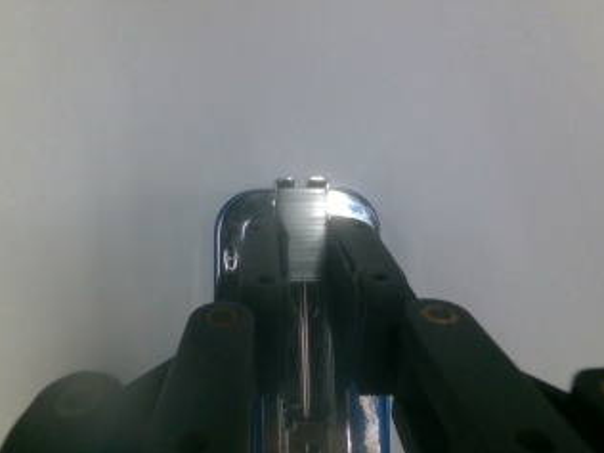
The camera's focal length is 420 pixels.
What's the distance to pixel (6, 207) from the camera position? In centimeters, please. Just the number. 14.7
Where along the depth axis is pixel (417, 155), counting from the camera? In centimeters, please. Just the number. 15.8
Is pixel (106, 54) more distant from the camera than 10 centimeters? yes
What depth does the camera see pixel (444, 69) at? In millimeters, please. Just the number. 166
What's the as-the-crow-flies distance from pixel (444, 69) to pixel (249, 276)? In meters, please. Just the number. 0.128
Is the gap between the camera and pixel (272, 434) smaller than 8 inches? yes
